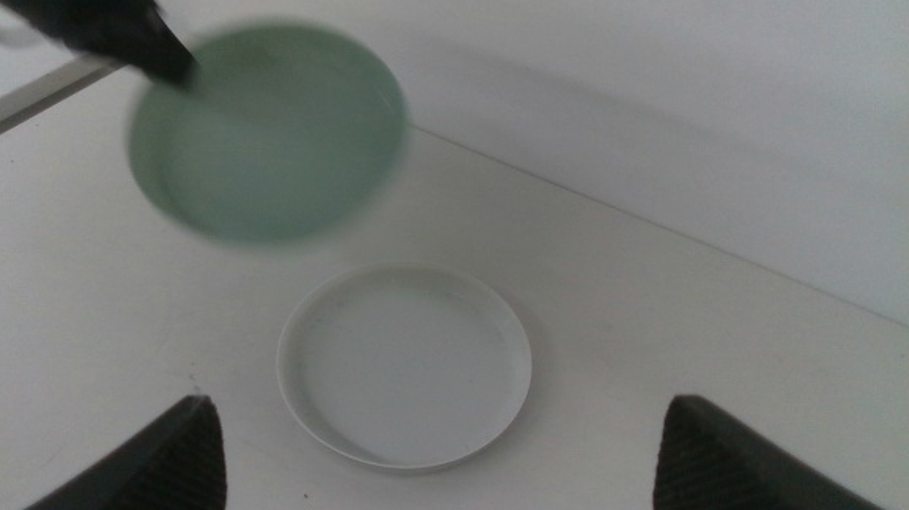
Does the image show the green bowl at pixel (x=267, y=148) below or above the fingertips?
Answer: above
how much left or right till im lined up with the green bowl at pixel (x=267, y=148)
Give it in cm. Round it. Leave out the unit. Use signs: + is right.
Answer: -10
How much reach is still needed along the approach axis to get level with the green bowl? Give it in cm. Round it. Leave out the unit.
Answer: 39
